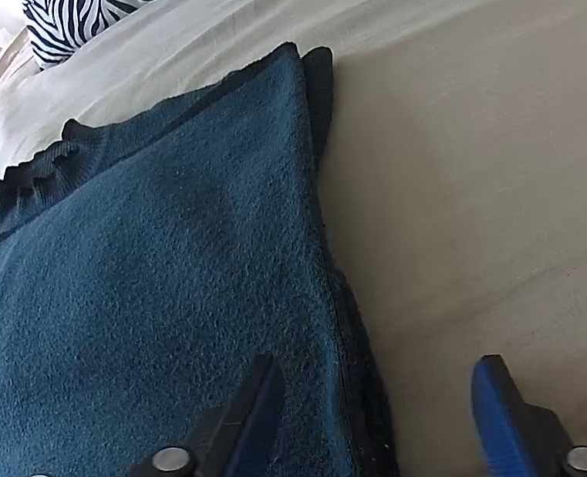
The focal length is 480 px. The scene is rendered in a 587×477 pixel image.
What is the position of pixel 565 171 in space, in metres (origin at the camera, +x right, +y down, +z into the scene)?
(0.101, -0.026, 0.156)

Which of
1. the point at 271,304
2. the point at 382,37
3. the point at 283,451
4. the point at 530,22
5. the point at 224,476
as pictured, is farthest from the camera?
the point at 382,37

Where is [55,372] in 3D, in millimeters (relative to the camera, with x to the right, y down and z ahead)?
(-122, 65, 211)

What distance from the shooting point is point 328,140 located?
0.229 m

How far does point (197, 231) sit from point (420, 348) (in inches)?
4.42

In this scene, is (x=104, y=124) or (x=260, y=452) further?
(x=104, y=124)

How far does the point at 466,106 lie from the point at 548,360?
124 mm

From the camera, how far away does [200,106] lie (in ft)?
0.937

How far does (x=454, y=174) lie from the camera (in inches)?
7.09

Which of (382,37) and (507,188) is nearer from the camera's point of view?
(507,188)

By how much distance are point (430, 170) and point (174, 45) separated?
1.102 ft

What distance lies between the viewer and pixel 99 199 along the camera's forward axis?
27.4cm

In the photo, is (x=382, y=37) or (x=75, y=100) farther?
(x=75, y=100)

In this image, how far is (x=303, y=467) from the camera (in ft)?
0.436

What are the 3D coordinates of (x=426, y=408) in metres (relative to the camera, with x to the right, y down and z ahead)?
(0.039, 0.052, 0.134)

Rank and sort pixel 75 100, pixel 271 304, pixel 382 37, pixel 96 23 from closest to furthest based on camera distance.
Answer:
pixel 271 304 → pixel 382 37 → pixel 75 100 → pixel 96 23

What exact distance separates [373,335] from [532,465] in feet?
0.296

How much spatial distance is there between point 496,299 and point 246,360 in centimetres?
8.8

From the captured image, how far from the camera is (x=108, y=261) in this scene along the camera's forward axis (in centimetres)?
23.2

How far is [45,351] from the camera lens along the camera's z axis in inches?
8.63

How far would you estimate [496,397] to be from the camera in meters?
0.090

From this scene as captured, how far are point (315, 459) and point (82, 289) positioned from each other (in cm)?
15.6

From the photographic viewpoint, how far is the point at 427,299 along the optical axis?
0.155 m
